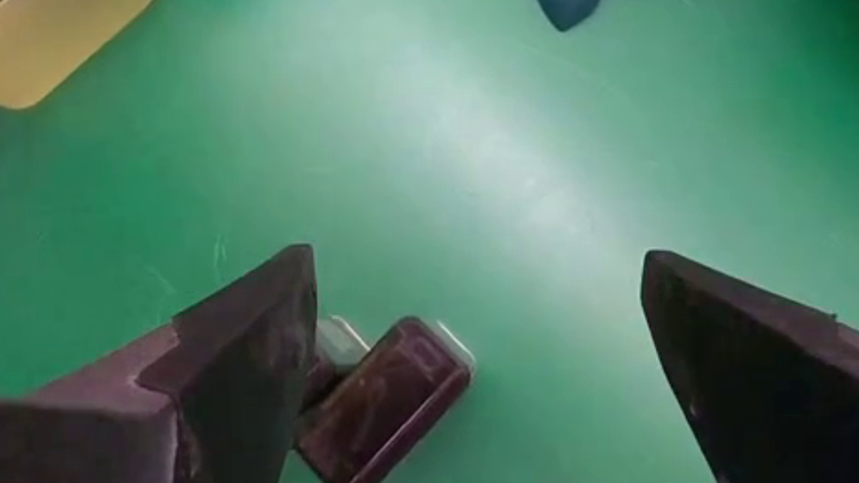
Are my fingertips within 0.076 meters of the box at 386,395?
nope
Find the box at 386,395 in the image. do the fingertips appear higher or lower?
higher
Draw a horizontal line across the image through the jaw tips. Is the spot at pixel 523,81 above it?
yep
